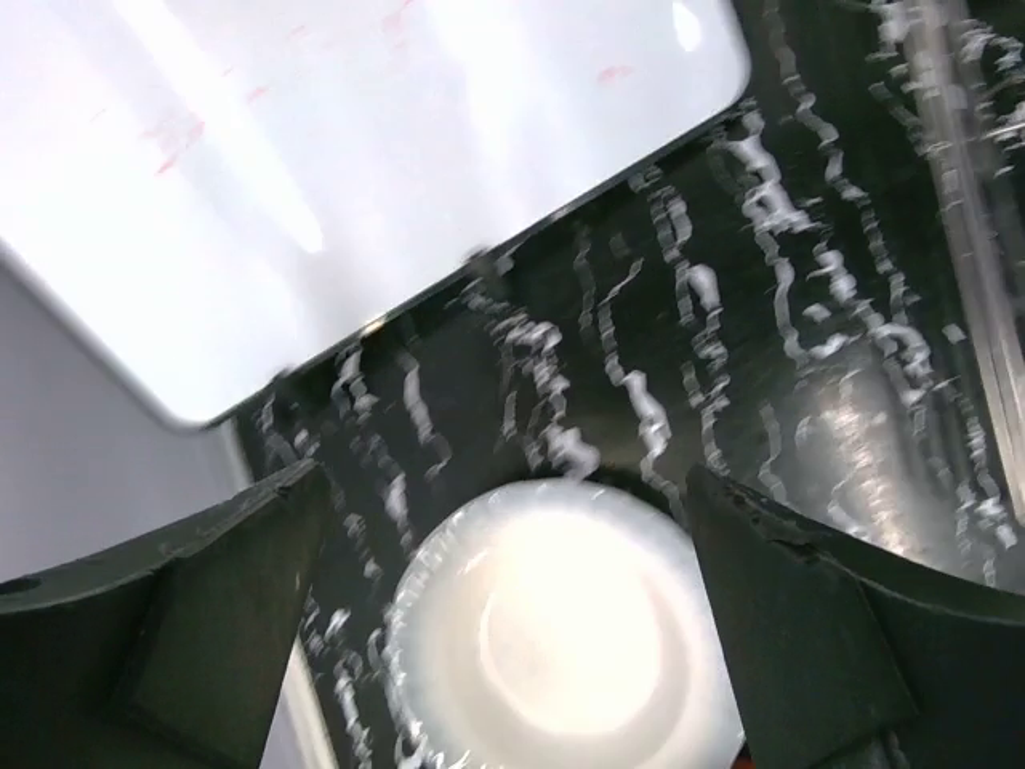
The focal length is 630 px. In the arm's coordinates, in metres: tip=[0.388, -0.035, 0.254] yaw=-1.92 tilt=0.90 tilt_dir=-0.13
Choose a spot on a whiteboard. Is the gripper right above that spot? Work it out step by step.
Whiteboard: pixel (250, 175)
Where the gripper would land: (618, 424)
Error right in the image ≈ -0.191 m
Error up in the image ≈ 0.137 m
Image right, in the arm's axes = (cos(yaw), sin(yaw)) = (cos(-1.92), sin(-1.92)) = (-0.342, -0.940)
Image up, in the arm's axes = (-sin(yaw), cos(yaw)) = (0.940, -0.342)
Move = error right · image right + error up · image up = -0.191 · (-0.342, -0.940) + 0.137 · (0.940, -0.342) = (0.194, 0.133) m
New position = tip + move = (0.388, -0.035) + (0.194, 0.133) = (0.582, 0.098) m
Distance to move = √(0.194² + 0.133²) = 0.235 m
Lined up (within 0.02 m)? 0.235 ≥ 0.02, so no
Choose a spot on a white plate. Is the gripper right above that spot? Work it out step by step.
White plate: pixel (553, 641)
Where the gripper would land: (618, 424)
Error right in the image ≈ -0.040 m
Error up in the image ≈ -0.139 m
Image right, in the arm's axes = (cos(yaw), sin(yaw)) = (cos(-1.92), sin(-1.92)) = (-0.342, -0.940)
Image up, in the arm's axes = (-sin(yaw), cos(yaw)) = (0.940, -0.342)
Move = error right · image right + error up · image up = -0.040 · (-0.342, -0.940) + (-0.139) · (0.940, -0.342) = (-0.117, 0.085) m
New position = tip + move = (0.388, -0.035) + (-0.117, 0.085) = (0.271, 0.050) m
Distance to move = √((-0.117)² + 0.085²) = 0.145 m
Lined up (within 0.02 m)? 0.145 ≥ 0.02, so no
